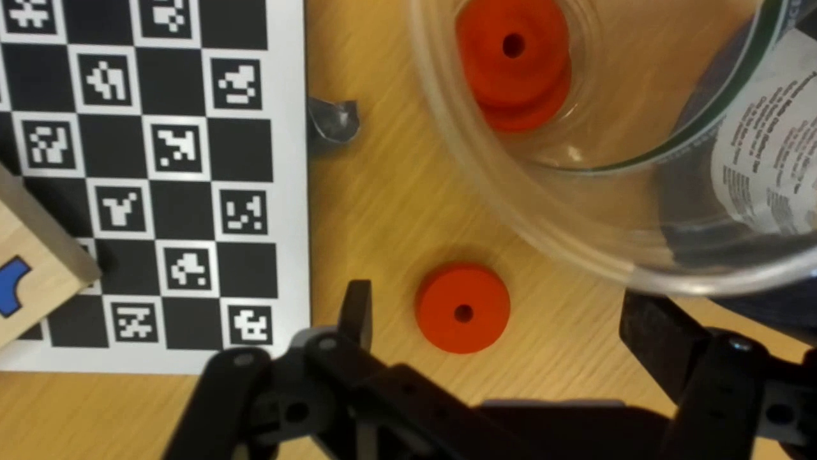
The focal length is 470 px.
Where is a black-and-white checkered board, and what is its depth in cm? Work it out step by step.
Location: (159, 169)
Edges: (26, 186), (306, 186)
Span in the image = 306 - 26 = 280 px
Real span: about 8.9 cm
Depth = focal length * real span / span in the image = 470 * 8.9 / 280 = 14.9 cm
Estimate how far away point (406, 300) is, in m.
0.186
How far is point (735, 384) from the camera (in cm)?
9.3
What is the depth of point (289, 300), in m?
0.161
